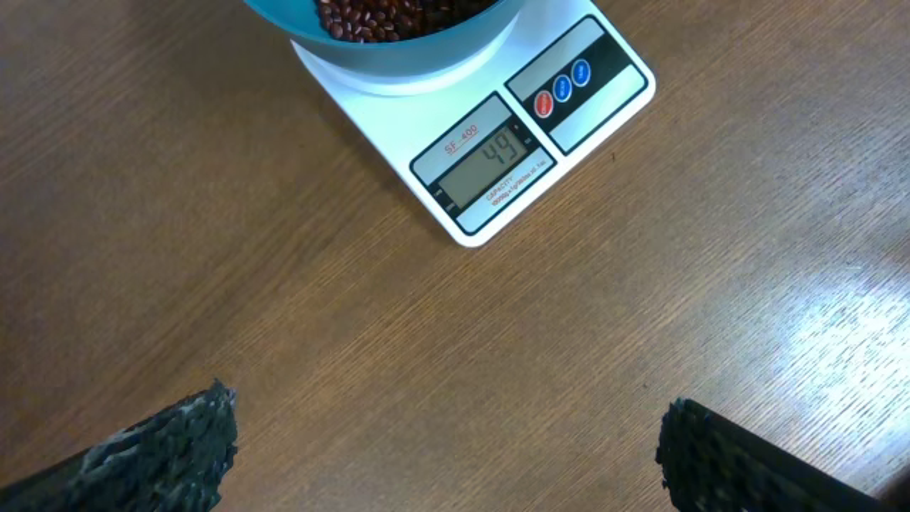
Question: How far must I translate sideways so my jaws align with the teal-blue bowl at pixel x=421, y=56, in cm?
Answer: Left: 1.5 cm

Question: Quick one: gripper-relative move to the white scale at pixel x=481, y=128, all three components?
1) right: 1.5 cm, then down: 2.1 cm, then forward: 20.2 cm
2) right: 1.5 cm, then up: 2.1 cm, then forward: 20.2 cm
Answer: 2) right: 1.5 cm, then up: 2.1 cm, then forward: 20.2 cm

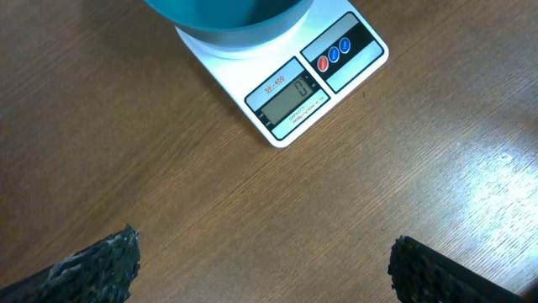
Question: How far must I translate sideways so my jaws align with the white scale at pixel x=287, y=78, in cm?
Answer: Right: 1.8 cm

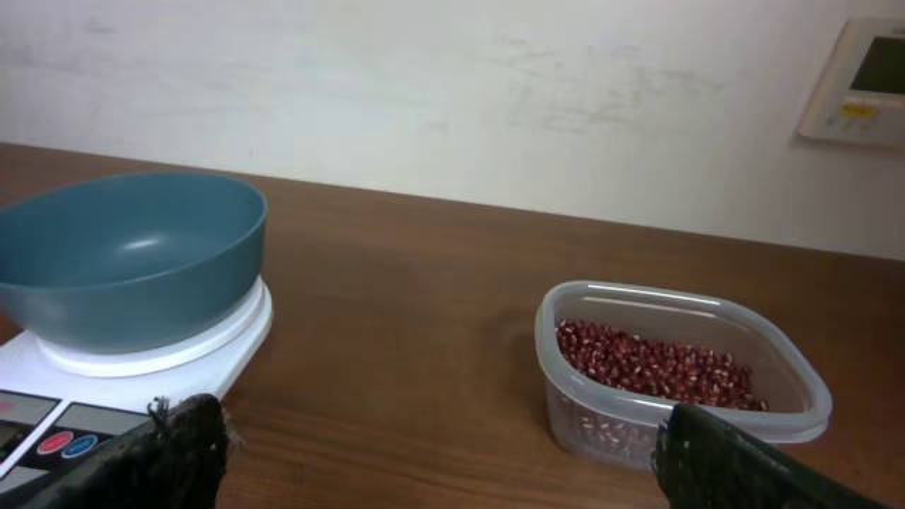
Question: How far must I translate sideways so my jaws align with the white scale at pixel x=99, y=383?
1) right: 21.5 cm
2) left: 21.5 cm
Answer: 2) left: 21.5 cm

